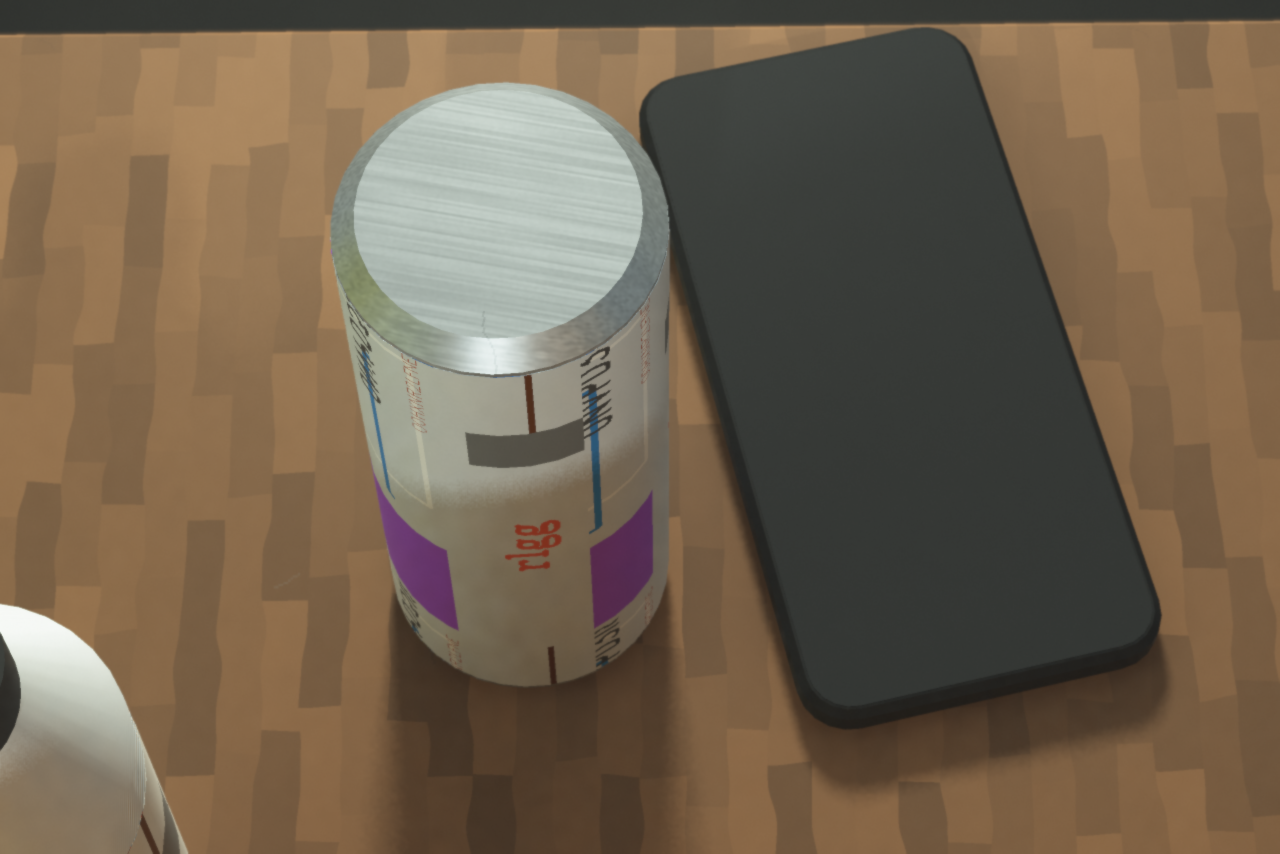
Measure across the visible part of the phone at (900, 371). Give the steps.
Physical size: about 7.1 cm
Edges: (721, 422), (1063, 326)
Size in pixels = sqrt((1063 - 721)^2 + (422 - 326)^2) = 355 px
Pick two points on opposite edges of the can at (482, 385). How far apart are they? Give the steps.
Physical size: about 5.2 cm
Edges: (357, 385), (668, 385)
Size in pixels = 668 - 357 = 311 px
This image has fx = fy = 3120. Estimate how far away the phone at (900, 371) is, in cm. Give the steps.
Distance from the camera = focal length * physical size / size in pixels = 3120 * 7.1 / 355 = 62.4 cm
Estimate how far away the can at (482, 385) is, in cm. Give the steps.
Distance from the camera = focal length * physical size / size in pixels = 3120 * 5.2 / 311 = 52.2 cm
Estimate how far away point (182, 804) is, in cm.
58.2
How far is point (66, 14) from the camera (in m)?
1.73
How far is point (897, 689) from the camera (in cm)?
58.3
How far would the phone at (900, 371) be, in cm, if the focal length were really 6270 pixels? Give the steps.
Distance from the camera = focal length * physical size / size in pixels = 6270 * 7.1 / 355 = 125.4 cm
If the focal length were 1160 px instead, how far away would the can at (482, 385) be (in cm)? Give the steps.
Distance from the camera = focal length * physical size / size in pixels = 1160 * 5.2 / 311 = 19.4 cm
